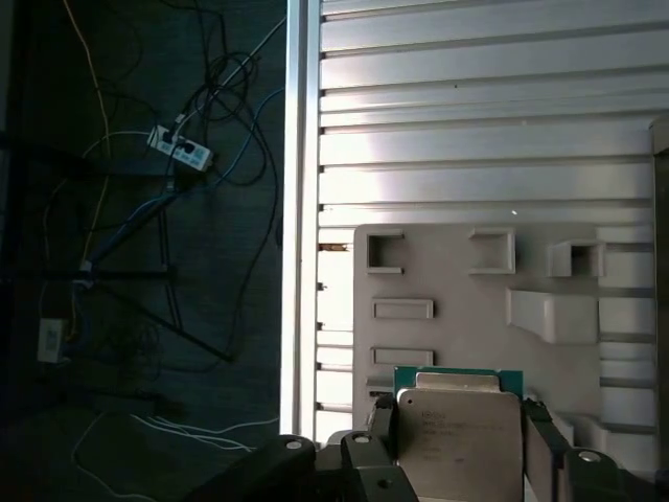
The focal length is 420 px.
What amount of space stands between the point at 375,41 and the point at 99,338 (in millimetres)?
1361

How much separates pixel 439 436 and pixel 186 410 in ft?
4.39

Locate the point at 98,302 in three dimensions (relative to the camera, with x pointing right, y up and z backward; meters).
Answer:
(-0.788, -0.147, -1.386)

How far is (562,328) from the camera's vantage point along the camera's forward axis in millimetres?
239

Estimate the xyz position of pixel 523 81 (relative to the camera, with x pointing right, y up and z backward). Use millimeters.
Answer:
(180, 168, -387)

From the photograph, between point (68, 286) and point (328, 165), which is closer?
point (328, 165)

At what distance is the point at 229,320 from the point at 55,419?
29.04 inches

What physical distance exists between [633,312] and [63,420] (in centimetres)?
166.8

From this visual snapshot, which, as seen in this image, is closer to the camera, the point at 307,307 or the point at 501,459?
the point at 501,459

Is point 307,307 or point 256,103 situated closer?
point 307,307

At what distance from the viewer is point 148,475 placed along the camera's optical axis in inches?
52.49

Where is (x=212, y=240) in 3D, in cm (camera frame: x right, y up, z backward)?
(-38.4, 6.1, -132.6)

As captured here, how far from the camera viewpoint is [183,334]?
4.158 feet

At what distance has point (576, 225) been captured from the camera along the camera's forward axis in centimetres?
36.7

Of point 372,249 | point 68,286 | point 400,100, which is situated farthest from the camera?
point 68,286

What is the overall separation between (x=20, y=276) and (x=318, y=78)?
0.86 m

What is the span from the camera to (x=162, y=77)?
4.524 feet

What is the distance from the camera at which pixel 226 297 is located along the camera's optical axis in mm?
1309

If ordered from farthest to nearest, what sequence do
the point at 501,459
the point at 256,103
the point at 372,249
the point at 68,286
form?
the point at 68,286 → the point at 256,103 → the point at 372,249 → the point at 501,459

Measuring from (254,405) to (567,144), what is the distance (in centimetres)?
114.5

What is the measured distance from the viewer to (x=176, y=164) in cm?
132.5

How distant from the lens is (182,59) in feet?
4.49

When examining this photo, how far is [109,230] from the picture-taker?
53.94 inches
